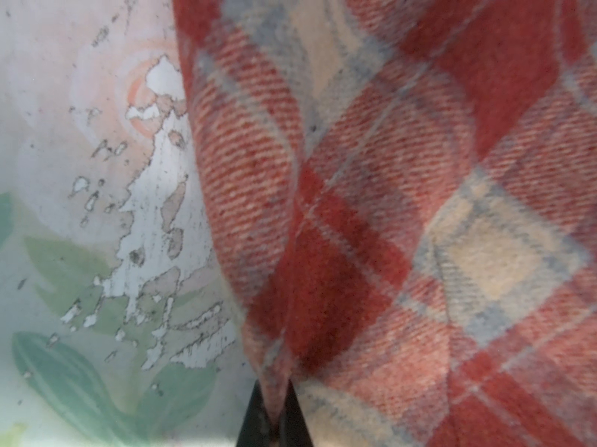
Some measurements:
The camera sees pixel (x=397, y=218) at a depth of 8.7 centimeters.
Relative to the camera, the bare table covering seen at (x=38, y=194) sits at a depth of 7.6 centimeters.
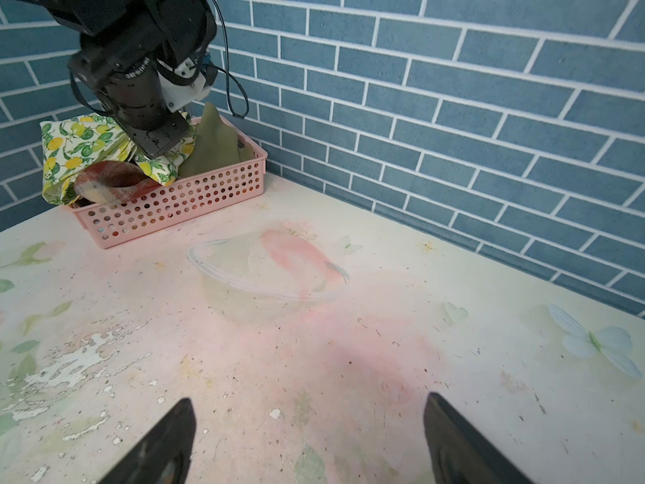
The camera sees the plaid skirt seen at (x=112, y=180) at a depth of 37.5 centimeters.
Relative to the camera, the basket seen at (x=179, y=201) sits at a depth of 47.2 centimeters.
